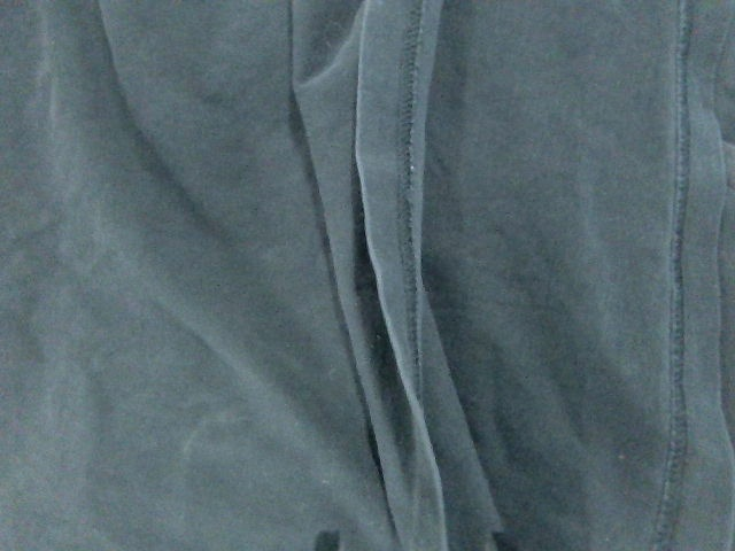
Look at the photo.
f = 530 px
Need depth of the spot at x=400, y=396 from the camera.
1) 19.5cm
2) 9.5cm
1)
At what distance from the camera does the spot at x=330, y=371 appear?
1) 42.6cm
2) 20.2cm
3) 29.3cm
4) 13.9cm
2)
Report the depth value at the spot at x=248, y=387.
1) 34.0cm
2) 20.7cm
2)
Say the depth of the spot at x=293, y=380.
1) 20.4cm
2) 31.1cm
1)
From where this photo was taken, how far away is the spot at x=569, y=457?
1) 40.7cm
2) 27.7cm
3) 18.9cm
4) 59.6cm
3)
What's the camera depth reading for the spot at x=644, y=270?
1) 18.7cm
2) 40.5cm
1)
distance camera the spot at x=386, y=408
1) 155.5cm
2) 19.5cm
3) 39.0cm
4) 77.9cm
2)
